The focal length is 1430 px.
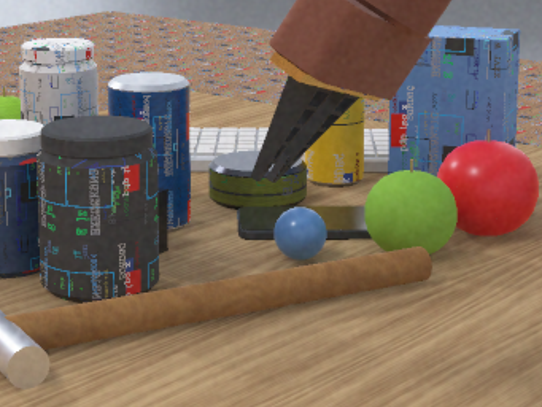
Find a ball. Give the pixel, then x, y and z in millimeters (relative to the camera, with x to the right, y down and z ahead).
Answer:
(299, 234), at (21, 23, 1068)

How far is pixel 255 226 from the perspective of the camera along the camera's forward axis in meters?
1.15

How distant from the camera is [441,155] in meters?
1.21

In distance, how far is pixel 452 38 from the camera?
46.49 inches

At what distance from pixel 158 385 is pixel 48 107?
15.51 inches

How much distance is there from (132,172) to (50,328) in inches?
5.26

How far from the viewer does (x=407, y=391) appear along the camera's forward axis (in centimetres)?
84.9

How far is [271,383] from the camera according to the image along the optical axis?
0.86 m

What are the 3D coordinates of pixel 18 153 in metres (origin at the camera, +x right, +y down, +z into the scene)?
(-0.181, -0.036, 1.019)

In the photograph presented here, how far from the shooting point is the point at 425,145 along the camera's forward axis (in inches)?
47.71

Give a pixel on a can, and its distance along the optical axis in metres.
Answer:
[250, 193], 1.213 metres

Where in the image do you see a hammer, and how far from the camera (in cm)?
(169,309), 93.2 cm

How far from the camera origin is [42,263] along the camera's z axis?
39.54 inches

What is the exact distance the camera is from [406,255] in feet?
3.36

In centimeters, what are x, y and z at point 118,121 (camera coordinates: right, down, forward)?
(-10.8, -5.8, 101.1)
